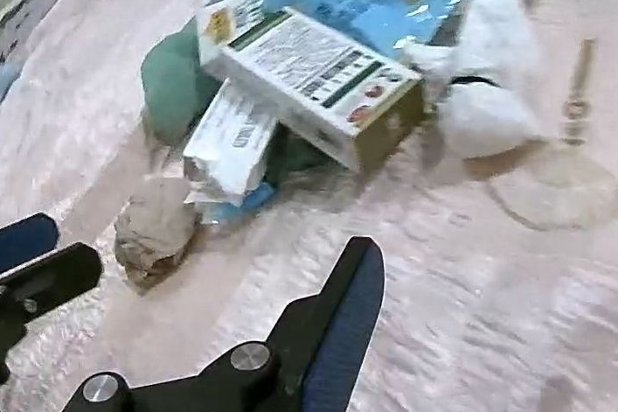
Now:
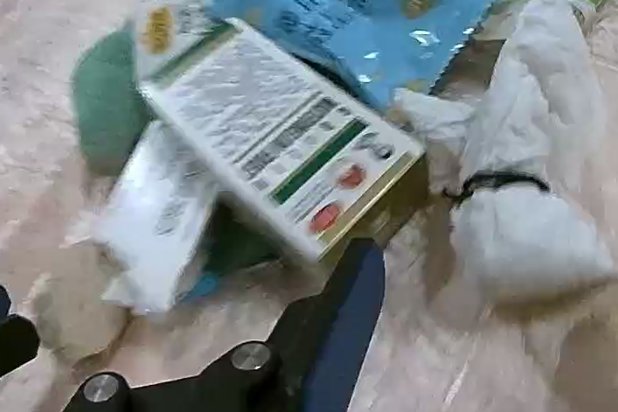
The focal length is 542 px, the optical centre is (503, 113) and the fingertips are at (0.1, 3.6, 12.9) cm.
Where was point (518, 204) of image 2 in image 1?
[479, 90]
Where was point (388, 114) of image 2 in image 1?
[397, 57]
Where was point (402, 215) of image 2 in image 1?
[407, 125]
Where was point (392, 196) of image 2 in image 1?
[401, 104]
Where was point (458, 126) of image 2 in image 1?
[443, 60]
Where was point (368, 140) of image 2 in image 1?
[384, 72]
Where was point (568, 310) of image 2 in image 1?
[516, 166]
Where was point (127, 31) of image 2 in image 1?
[189, 29]
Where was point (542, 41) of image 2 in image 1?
[492, 3]
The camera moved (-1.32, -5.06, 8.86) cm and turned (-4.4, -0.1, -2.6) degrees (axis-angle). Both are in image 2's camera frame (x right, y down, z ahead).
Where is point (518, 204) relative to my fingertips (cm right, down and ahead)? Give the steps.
Same point in image 1: (479, 90)
Lens distortion: small
With the camera's turn undone = (479, 90) rotated by (4.4, 0.1, 2.6) degrees = (482, 47)
Parallax in y = 47 − 204 = -157 px
Pixels from centre = 47 − 113 = -66 px
Depth = (focal length × move down − pixels from centre × move ahead) / parallax = (542 × (-5.06) − (-66) × 8.86) / (-157) = (-2742.52 − (-584.76)) / (-157) = -2157.76 / (-157) = 13.7 cm
Right of the camera = (x − centre x) × depth / focal length = (518 − 503) × 13.7 / 542 = 0.4 cm
Down from the camera = (y − centre y) × depth / focal length = (204 − 113) × 13.7 / 542 = 2.3 cm
Offset = (right, down, depth) − fingertips = (0.4, 2.3, 13.7) − (0.1, 3.6, 12.9) = (0.3, -1.3, 0.8) cm
Between the fingers? maybe
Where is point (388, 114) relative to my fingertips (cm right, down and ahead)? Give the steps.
Same point in image 1: (397, 57)
Lens distortion: small
With the camera's turn undone = (397, 57) rotated by (4.4, 0.1, 2.6) degrees = (400, 10)
Parallax in y = 10 − 114 = -104 px
Pixels from centre = 10 − 113 = -103 px
Depth = (focal length × move down − pixels from centre × move ahead) / parallax = (542 × (-5.06) − (-103) × 8.86) / (-104) = (-2742.52 − (-912.58)) / (-104) = -1829.94 / (-104) = 17.6 cm
Right of the camera = (x − centre x) × depth / focal length = (388 − 503) × 17.6 / 542 = -3.7 cm
Down from the camera = (y − centre y) × depth / focal length = (114 − 113) × 17.6 / 542 = 0.0 cm
Offset = (right, down, depth) − fingertips = (-3.7, 0.0, 17.6) − (0.1, 3.6, 12.9) = (-3.8, -3.6, 4.7) cm
Between the fingers? no
